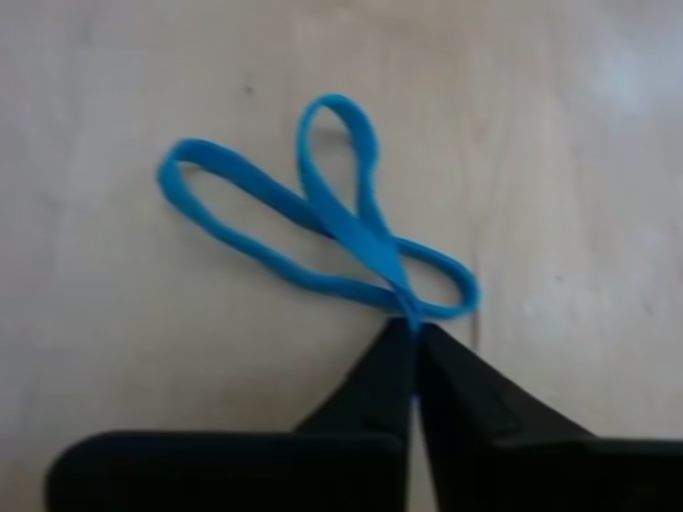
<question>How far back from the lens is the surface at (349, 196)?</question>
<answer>Approx. 11.6 centimeters.</answer>
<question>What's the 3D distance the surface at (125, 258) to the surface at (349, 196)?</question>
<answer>Approx. 5.3 centimeters.</answer>
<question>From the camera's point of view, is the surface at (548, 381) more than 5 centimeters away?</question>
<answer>Yes.</answer>
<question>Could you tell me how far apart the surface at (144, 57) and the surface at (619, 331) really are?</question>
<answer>Approx. 14.8 centimeters.</answer>
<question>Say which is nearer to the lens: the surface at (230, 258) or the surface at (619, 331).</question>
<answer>The surface at (230, 258).</answer>
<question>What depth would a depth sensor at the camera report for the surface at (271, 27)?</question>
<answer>Approx. 12.0 centimeters.</answer>
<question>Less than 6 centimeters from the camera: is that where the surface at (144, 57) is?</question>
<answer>No.</answer>
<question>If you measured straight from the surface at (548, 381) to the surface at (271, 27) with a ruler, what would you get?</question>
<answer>Approx. 11.9 centimeters.</answer>
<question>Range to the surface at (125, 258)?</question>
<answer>Approx. 9.7 centimeters.</answer>
